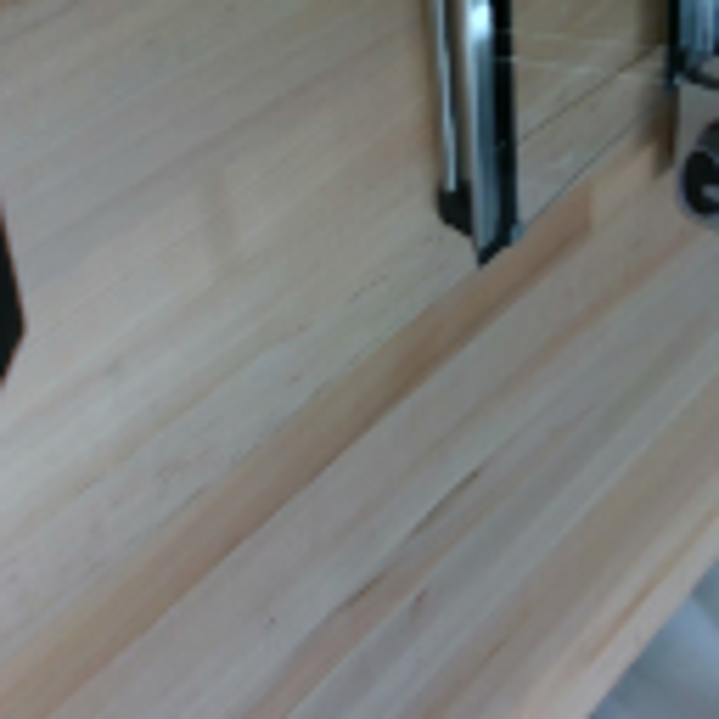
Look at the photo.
1. distance camera the spot at (137, 424)
(Unit: cm) Digits only.
32.1
2. Can you tell how far the spot at (682, 148) is from the camera (cm)? Digits only.
43.9
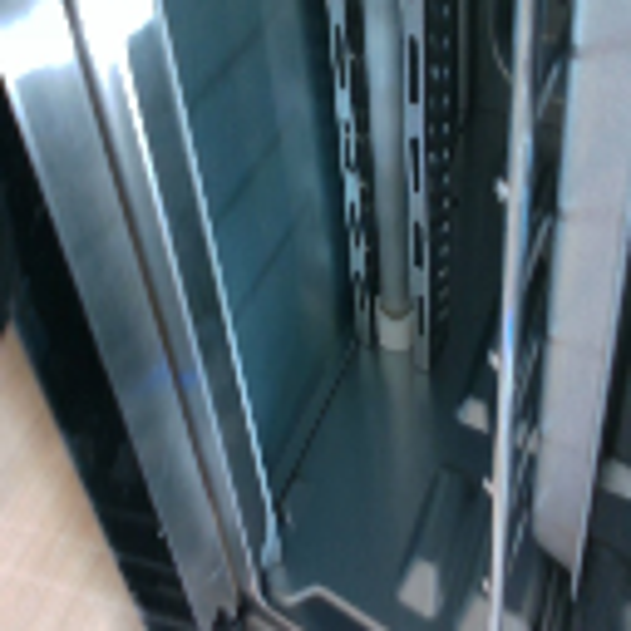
3. distance camera the spot at (140, 431)
(Unit: cm) Digits only.
14.0
4. Can you tell how far the spot at (135, 431) is from the camera (cm)? Digits only.
13.9
